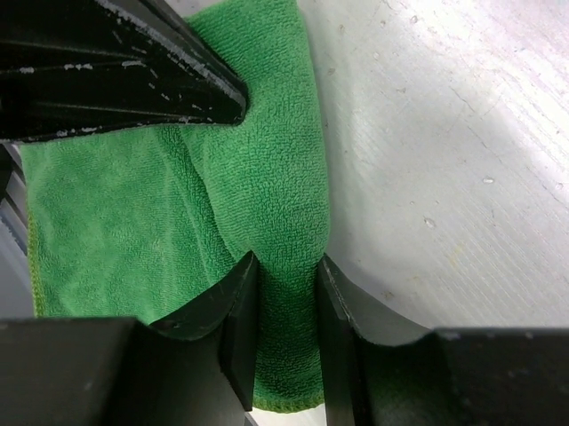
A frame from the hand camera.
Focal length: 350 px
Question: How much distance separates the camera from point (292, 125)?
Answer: approx. 12.6 centimetres

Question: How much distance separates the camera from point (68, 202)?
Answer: approx. 20.0 centimetres

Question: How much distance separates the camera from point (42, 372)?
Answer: approx. 3.1 centimetres

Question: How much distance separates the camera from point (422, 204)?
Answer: approx. 13.4 centimetres

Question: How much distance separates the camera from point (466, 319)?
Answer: approx. 13.5 centimetres

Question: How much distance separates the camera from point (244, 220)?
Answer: approx. 13.2 centimetres

